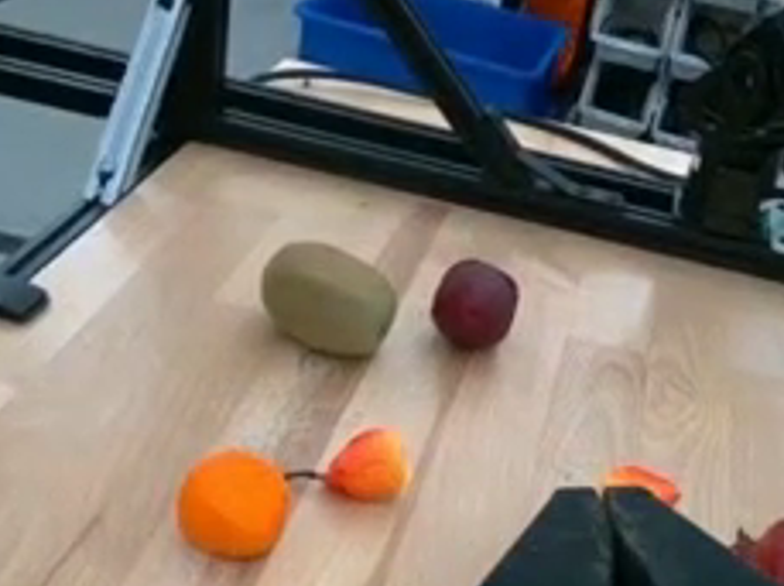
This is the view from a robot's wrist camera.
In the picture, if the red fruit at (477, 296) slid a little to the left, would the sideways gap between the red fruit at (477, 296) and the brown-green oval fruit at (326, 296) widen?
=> no
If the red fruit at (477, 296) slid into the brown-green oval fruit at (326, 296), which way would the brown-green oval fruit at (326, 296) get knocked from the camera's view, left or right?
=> left
